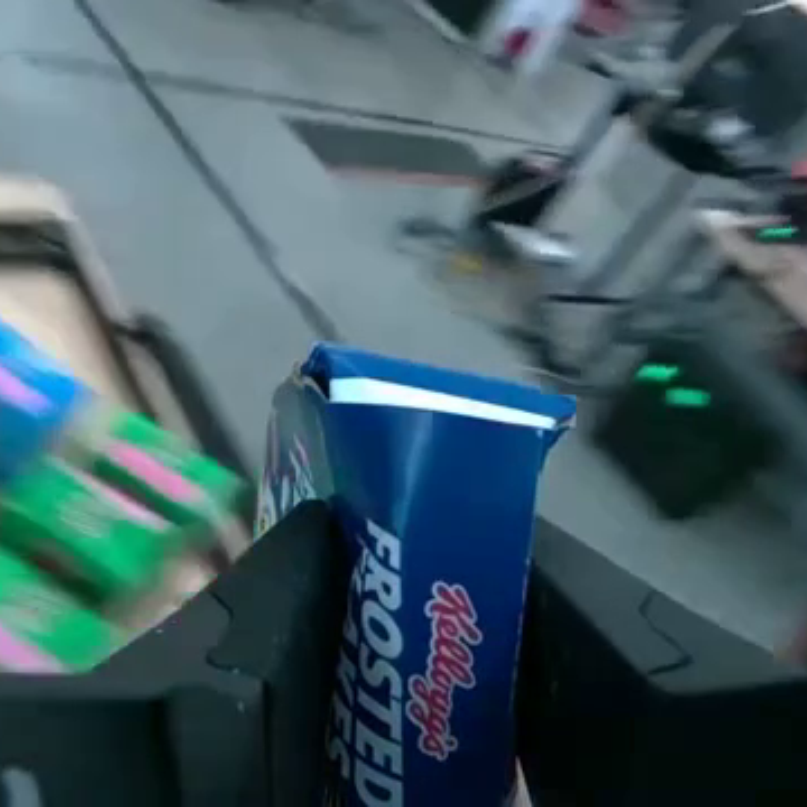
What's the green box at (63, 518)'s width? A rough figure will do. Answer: around 2 inches
